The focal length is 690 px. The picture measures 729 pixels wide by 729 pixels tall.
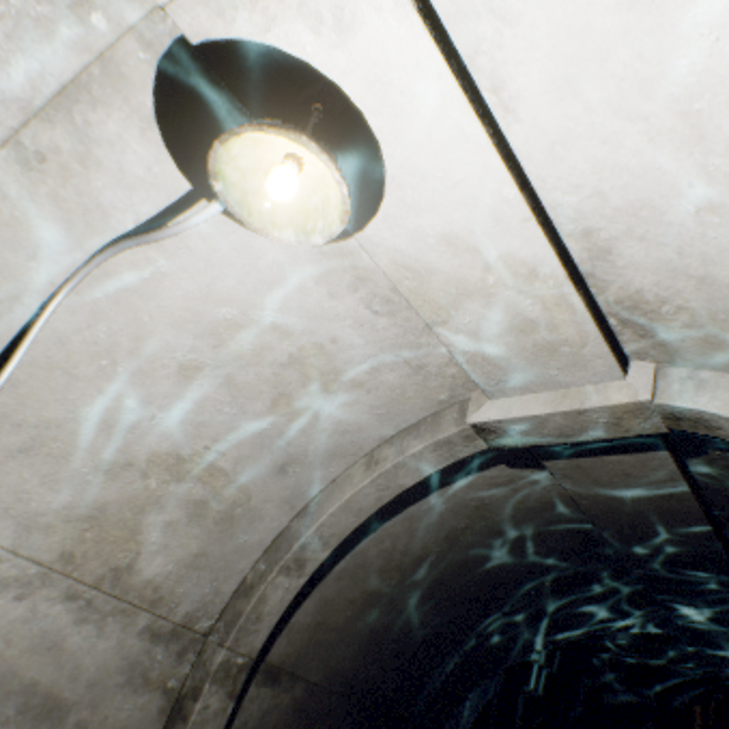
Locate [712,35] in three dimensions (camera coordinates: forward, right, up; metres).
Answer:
(1.90, 0.95, 0.88)

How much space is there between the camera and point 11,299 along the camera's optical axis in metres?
3.30

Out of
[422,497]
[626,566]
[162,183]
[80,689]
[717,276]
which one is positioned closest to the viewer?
[717,276]

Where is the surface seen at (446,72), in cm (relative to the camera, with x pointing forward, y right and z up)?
(246, 29, 98)

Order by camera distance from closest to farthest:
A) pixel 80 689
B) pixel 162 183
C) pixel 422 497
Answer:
pixel 162 183 → pixel 80 689 → pixel 422 497

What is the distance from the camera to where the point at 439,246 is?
123 inches

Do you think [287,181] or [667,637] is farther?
[667,637]

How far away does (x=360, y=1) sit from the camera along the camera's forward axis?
7.73 ft

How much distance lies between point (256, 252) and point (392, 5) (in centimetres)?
141

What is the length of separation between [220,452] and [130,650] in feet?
4.11

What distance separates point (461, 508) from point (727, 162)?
3258 mm

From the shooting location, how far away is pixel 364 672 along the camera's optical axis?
5.21m

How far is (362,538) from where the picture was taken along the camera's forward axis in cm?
481

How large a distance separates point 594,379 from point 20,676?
131 inches

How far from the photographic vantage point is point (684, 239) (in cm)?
264

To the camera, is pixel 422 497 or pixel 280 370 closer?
pixel 280 370

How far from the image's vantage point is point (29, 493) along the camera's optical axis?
356 cm

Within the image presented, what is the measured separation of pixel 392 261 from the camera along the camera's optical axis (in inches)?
129

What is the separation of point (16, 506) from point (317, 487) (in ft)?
5.60

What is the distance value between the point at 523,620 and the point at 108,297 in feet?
15.1

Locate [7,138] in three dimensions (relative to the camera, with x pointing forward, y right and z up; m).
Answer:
(3.00, -1.42, 0.88)

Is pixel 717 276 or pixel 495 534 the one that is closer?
pixel 717 276

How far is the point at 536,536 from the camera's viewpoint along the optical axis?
5299 millimetres
